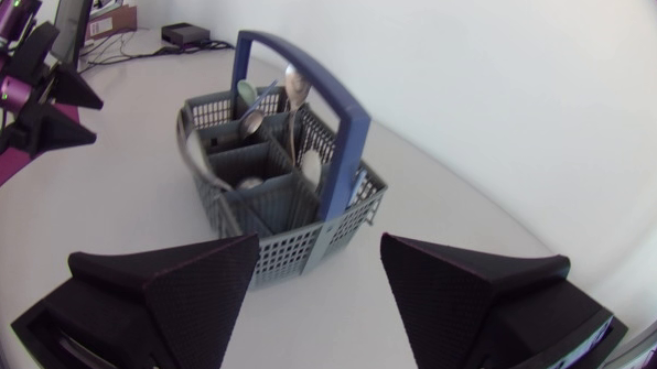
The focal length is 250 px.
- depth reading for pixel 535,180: 0.413 meters.
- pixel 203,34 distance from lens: 0.695 meters.
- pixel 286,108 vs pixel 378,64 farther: Pixel 378,64.
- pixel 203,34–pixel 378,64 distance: 0.642 meters.
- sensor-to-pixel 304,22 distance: 0.556 meters.
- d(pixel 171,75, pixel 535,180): 0.927 meters.
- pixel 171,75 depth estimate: 0.528 meters.
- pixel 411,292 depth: 0.081 meters.
